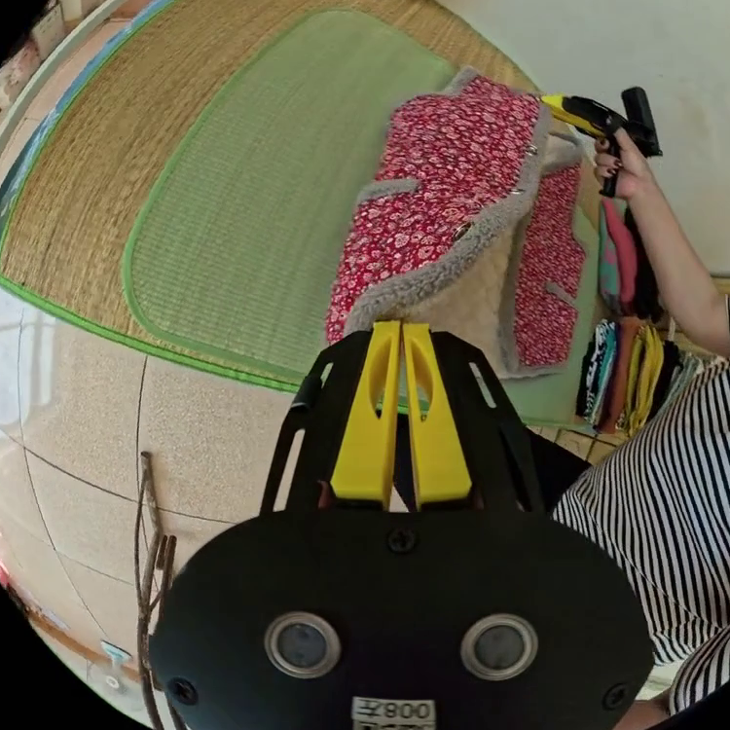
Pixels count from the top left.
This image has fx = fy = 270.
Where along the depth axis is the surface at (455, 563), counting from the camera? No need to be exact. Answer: 5 centimetres
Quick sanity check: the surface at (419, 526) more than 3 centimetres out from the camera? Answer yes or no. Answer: Yes
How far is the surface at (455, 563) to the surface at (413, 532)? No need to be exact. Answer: 1 centimetre
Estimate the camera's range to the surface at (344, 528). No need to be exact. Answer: 5 centimetres
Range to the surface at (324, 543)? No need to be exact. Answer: 5 centimetres
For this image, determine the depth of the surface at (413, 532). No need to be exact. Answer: 5 centimetres
